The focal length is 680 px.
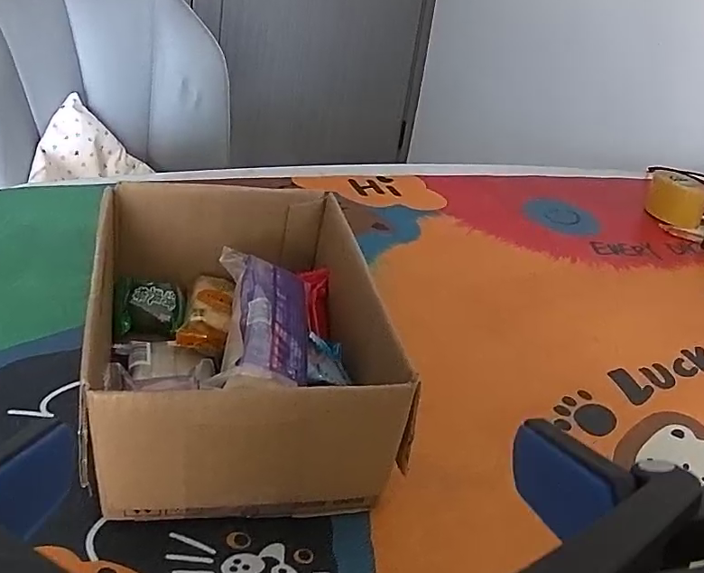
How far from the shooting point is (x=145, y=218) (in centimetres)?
44.4

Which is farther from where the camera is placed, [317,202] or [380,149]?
[380,149]

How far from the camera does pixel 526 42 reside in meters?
1.692

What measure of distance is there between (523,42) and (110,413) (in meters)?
1.693

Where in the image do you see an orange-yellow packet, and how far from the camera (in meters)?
[206,311], 0.410 meters

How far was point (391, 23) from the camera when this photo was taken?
84.90 inches

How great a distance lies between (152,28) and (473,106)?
1198 mm

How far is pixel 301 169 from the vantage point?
0.756 m

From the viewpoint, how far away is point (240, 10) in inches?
77.23

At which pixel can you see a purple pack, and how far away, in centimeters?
(273, 323), 36.8 centimeters

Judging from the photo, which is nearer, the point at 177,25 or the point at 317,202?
the point at 317,202

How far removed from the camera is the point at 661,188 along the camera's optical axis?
79.3 centimetres

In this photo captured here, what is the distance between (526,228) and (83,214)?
457 millimetres

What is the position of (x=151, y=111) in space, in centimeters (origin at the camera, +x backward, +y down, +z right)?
(-107.0, -29.4, -33.5)

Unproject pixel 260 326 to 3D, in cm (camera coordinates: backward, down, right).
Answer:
(-35.7, 2.1, -4.9)

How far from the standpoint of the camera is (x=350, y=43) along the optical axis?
2.153m

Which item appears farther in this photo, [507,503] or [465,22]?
[465,22]

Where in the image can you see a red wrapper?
[316, 295]

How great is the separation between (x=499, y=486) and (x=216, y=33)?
1.894 metres

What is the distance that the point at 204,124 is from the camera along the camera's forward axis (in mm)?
1092

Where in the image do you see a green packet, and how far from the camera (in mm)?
(149, 302), 430 mm

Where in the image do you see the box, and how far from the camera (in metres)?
(246, 440), 0.302 metres
